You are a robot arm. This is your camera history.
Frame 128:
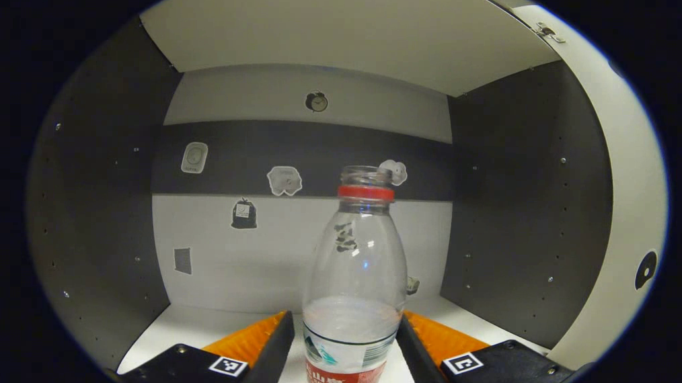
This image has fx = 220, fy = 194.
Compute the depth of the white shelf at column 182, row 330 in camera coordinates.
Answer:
It's 17.3 centimetres away.
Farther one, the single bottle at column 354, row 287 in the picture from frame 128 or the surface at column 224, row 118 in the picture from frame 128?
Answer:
the surface at column 224, row 118 in the picture from frame 128
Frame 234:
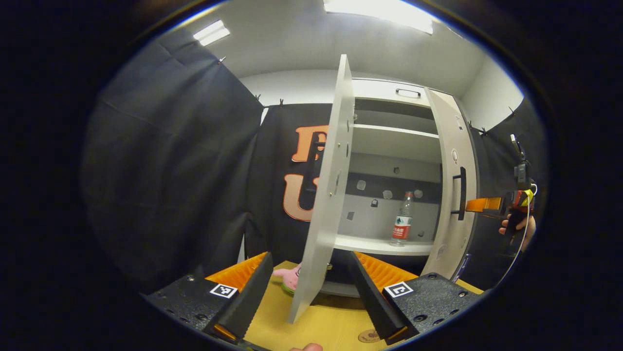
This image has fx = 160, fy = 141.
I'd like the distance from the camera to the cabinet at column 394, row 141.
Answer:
Around 53.9 centimetres.
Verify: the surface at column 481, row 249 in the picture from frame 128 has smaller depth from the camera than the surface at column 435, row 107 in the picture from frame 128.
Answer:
Yes
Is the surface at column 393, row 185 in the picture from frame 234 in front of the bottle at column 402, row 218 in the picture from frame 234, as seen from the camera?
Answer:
No
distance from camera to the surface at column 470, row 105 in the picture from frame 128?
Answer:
It's roughly 29.7 centimetres from the lens.
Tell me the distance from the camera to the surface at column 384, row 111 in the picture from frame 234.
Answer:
56.4 centimetres.
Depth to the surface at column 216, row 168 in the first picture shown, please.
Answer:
About 25.1 centimetres.
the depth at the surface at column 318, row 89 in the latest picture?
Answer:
137.7 centimetres from the camera.
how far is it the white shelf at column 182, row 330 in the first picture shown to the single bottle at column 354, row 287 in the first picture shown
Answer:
Around 29.0 centimetres.
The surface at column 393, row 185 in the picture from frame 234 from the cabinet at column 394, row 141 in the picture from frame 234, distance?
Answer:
Roughly 24.4 centimetres in a straight line.
